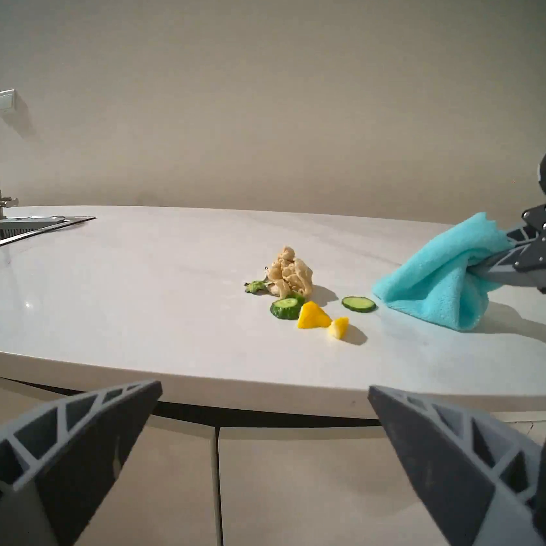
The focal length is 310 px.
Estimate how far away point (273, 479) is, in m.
0.177
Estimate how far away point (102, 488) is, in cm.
7.6
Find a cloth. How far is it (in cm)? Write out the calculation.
Position in the image: (434, 279)
Edge pixels: (410, 315), (510, 239)
Size in pixels = sqrt((510 - 410)**2 + (315 - 239)**2) = 126 px
True size ~ 9.8 cm
Depth = focal length * true size / size in pixels = 310 * 9.8 / 126 = 24.1 cm
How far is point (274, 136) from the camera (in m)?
1.016
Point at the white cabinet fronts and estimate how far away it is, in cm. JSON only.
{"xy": [301, 494], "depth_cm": 17.8}
